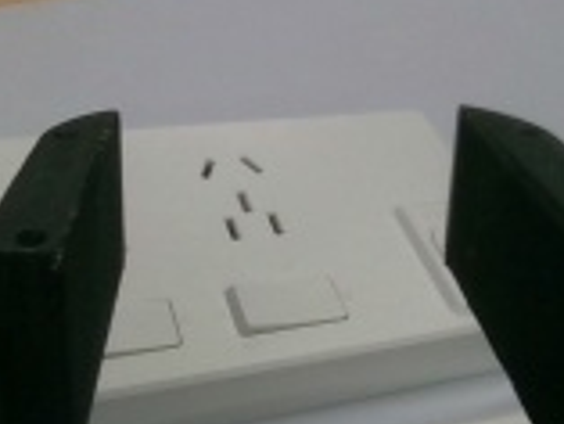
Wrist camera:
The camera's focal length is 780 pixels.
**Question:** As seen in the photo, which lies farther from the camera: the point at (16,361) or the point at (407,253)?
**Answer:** The point at (407,253)

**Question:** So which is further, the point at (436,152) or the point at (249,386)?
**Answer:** The point at (436,152)

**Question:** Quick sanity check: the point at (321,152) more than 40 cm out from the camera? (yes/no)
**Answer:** No

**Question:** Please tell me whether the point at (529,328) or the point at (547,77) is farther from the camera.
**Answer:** The point at (547,77)

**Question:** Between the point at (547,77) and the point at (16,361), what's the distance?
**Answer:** ~32.3 cm

